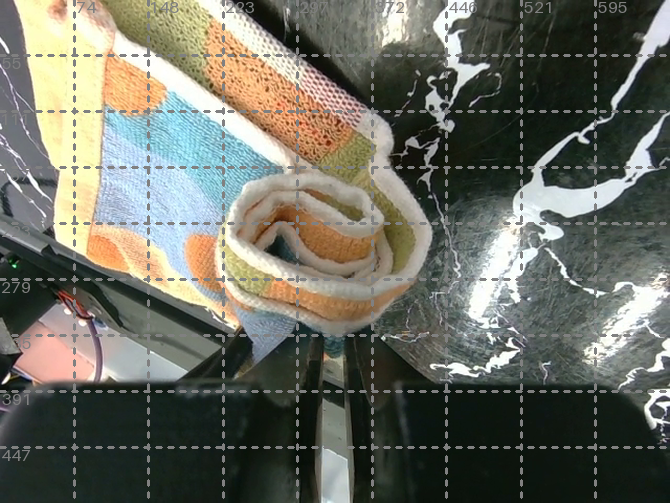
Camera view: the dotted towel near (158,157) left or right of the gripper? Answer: Going by the photo, left.
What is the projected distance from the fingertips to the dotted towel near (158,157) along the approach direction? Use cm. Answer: 3.4 centimeters from the fingertips.
